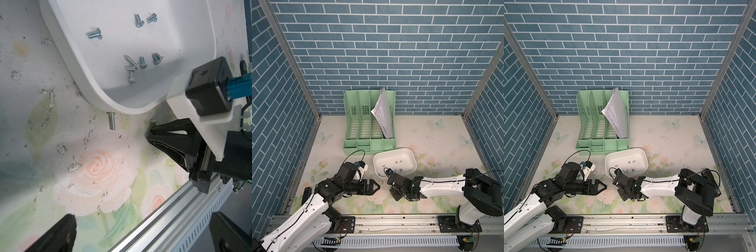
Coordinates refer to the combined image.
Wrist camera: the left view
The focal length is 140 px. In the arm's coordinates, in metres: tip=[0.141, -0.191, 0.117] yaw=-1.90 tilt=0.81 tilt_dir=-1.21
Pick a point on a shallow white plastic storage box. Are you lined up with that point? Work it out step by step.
Shallow white plastic storage box: at (86, 71)
Spot straight below the gripper: (90, 177)
Gap right in the picture ≈ -0.025 m
Gap up in the picture ≈ 0.097 m
Picture right, in the arm's axes = (cos(yaw), sin(yaw)) = (cos(-1.90), sin(-1.90)) = (-0.323, -0.946)
Picture up, in the arm's axes = (-sin(yaw), cos(yaw)) = (0.946, -0.323)
Move = gap right · picture right + gap up · picture up = -0.025 · (-0.323, -0.946) + 0.097 · (0.946, -0.323) = (0.100, -0.008) m
New position = tip + move = (0.141, -0.191) + (0.100, -0.008) = (0.241, -0.199) m
Length of the move = √(0.100² + (-0.008)²) = 0.100 m
Lined up (within 0.02 m)? 0.100 ≥ 0.02, so no
